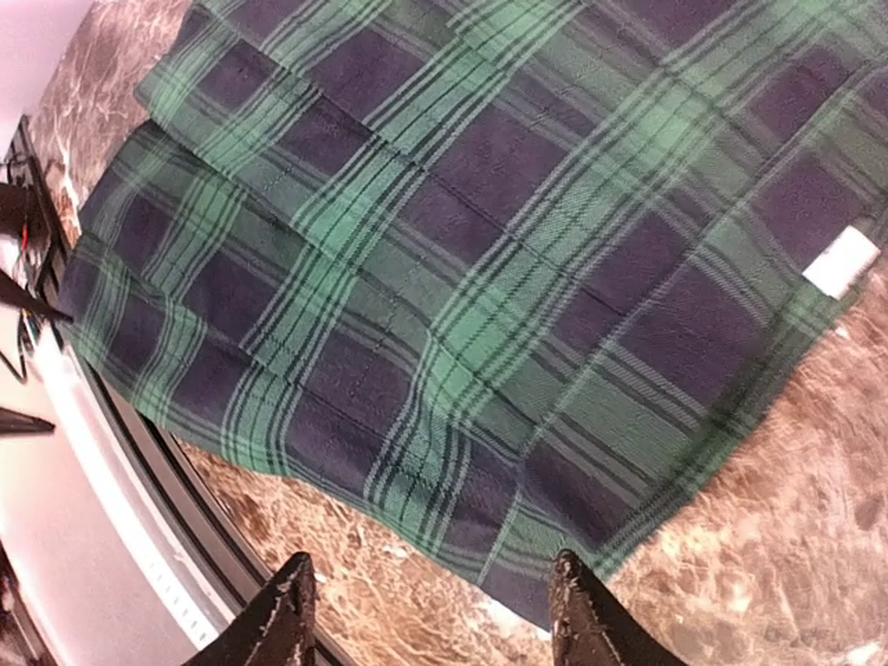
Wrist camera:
If a cursor that belongs on the tartan at [454, 264] sat on the label at [842, 260] instead, which way would it be off, right or left?
Answer:
Right
A tight bounding box around the tartan at [454, 264] must grow to also include the label at [842, 260]. Which side edge has to be pushed outward, the left or right one?
Answer:
Right
